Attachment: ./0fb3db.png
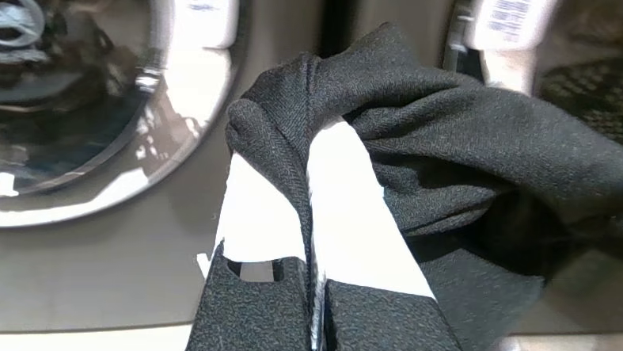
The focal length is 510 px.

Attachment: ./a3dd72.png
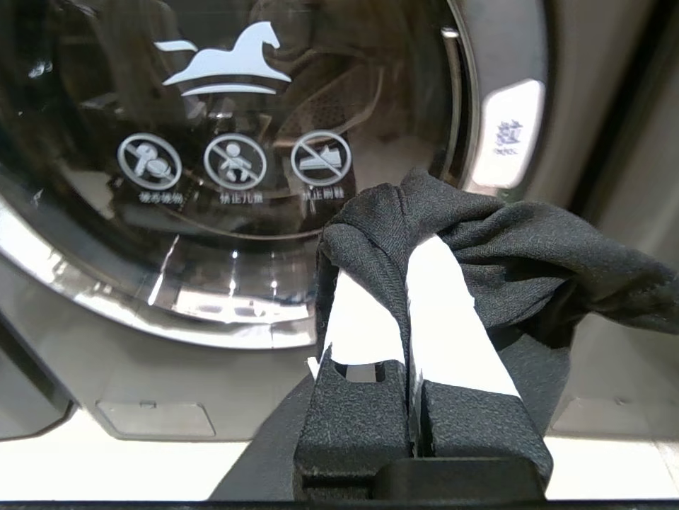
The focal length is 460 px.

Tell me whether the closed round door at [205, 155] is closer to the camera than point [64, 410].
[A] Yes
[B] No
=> A
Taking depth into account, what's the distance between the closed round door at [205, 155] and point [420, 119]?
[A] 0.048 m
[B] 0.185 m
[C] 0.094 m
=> B
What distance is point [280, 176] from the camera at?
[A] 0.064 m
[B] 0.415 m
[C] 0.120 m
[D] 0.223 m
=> B
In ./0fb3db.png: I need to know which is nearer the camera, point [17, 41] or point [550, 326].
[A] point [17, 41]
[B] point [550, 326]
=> A
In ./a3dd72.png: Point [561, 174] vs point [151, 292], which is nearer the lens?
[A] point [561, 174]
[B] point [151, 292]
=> A
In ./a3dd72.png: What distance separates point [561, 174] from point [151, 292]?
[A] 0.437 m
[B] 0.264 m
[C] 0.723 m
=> A
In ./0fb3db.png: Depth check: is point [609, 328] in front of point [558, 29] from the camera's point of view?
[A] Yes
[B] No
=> B
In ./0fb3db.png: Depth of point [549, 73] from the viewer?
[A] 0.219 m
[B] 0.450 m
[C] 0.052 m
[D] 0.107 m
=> B
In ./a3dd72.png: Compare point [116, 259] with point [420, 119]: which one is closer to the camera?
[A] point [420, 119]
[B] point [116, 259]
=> A
